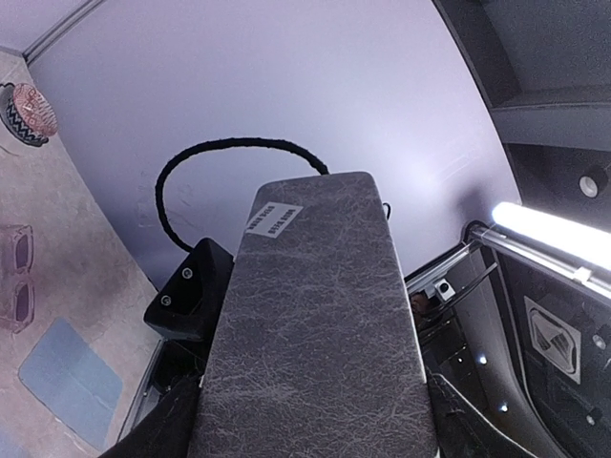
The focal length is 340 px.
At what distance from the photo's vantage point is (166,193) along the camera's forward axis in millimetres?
712

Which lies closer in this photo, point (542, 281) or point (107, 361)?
point (107, 361)

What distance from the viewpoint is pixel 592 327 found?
2338mm

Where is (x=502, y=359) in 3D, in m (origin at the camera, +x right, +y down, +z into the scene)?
(2.868, 1.898, 4.114)

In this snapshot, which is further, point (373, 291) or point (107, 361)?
point (107, 361)

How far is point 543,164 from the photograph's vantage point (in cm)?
267.4

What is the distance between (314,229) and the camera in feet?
0.48

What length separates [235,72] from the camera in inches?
26.45

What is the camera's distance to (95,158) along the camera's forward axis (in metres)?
0.67

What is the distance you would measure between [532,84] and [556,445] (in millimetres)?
4830

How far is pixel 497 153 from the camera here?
0.80 metres

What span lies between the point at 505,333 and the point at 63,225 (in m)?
4.79

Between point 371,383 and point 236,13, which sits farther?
point 236,13

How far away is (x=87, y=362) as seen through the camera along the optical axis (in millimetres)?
371

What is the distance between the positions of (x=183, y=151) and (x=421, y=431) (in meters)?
0.67

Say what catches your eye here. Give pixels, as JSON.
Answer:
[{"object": "clear pinkish sunglasses", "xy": [14, 281]}]

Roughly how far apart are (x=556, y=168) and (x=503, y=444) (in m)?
3.43

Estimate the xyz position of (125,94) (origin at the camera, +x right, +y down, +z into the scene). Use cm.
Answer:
(-40.9, -30.4, 64.5)
